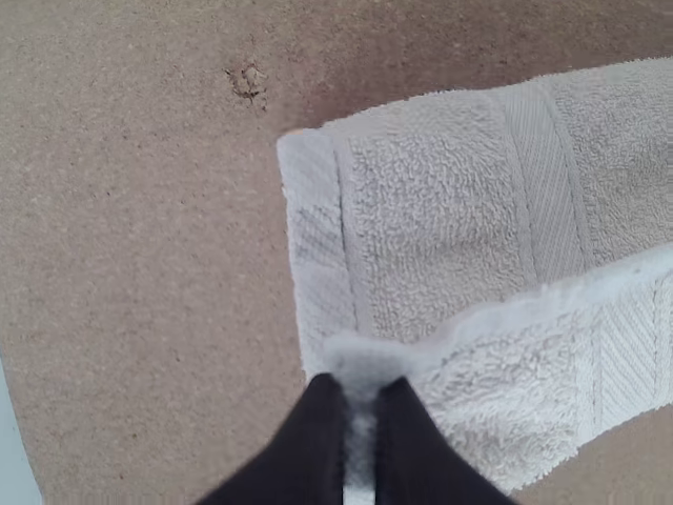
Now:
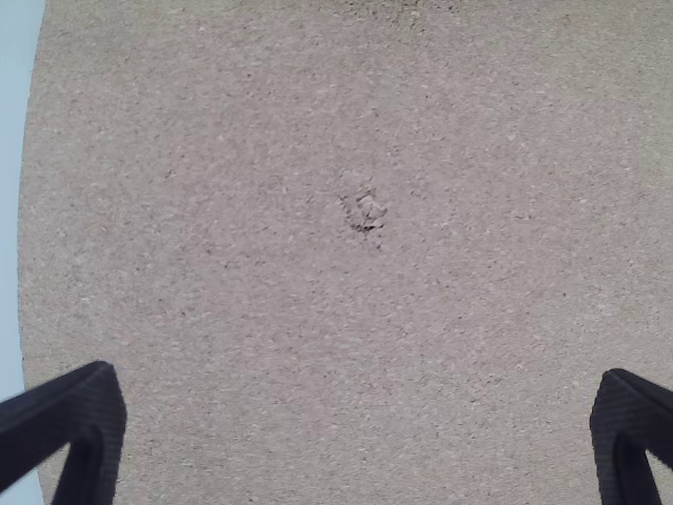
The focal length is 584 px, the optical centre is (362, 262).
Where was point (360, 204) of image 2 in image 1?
[245, 75]
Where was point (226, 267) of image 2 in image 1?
[139, 147]
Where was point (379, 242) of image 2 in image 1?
[263, 104]
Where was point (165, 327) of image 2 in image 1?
[95, 208]
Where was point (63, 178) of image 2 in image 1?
[15, 106]
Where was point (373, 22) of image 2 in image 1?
out of view
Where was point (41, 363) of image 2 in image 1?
[2, 264]
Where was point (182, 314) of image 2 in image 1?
[107, 194]
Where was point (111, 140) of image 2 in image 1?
[49, 68]
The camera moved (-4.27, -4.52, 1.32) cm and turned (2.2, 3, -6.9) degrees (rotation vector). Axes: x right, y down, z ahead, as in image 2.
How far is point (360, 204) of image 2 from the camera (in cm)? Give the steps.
Match in image 1: (245, 75)
Lens distortion: too large to triangulate
Depth ≈ 17.8 cm
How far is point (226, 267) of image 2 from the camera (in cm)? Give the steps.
Match in image 1: (139, 147)
Lens distortion: too large to triangulate
Depth ≈ 17.4 cm
